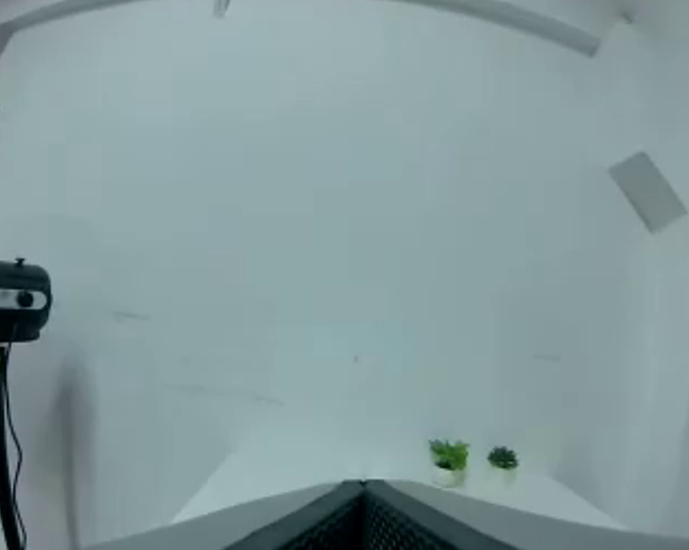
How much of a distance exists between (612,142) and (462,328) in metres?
0.782

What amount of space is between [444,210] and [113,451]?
0.987 metres

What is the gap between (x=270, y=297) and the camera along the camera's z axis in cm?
72.4

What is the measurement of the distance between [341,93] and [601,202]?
767 mm

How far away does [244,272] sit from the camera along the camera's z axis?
0.733 meters

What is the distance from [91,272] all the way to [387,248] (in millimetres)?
726

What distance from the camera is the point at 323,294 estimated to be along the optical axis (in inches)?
28.67

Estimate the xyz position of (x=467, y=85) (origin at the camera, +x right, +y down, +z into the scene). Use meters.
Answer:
(0.332, -0.534, 0.848)

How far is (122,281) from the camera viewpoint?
72.2 cm

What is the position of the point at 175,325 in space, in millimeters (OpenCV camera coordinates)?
(-384, 108, 706)

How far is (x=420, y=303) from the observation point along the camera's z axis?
73.0 centimetres

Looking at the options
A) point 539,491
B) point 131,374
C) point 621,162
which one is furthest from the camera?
point 621,162

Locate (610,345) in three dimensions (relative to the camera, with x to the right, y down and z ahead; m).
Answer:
(0.700, 0.168, 0.721)

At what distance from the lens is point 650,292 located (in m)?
0.739

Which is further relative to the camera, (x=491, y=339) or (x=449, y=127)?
(x=449, y=127)

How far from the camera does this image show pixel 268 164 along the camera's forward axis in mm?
783

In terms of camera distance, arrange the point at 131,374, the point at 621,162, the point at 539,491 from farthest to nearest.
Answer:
the point at 621,162 → the point at 131,374 → the point at 539,491

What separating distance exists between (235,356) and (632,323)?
40.67 inches

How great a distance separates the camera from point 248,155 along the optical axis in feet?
2.582

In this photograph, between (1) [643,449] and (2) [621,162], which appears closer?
(1) [643,449]

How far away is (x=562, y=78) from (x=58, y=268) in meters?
1.540

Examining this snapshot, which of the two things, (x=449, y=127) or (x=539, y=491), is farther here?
(x=449, y=127)

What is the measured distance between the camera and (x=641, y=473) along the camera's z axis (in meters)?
0.603
